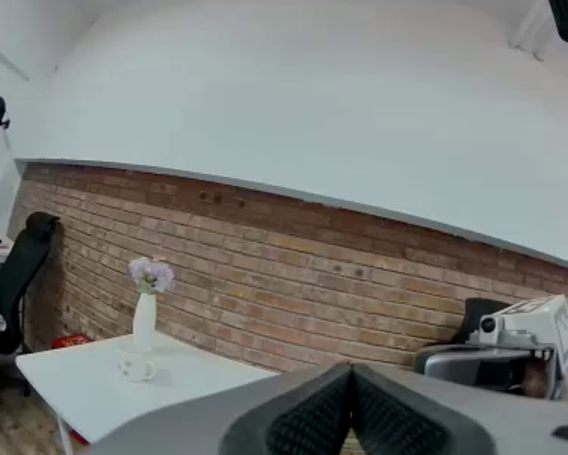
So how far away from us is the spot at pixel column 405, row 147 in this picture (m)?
0.750 metres
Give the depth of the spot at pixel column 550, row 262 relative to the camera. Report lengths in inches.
24.3 inches
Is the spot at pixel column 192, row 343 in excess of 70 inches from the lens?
no
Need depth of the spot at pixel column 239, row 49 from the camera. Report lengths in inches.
41.4 inches
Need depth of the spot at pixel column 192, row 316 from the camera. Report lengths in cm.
94.6 centimetres
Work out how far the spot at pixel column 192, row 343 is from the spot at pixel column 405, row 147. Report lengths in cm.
117.2 centimetres
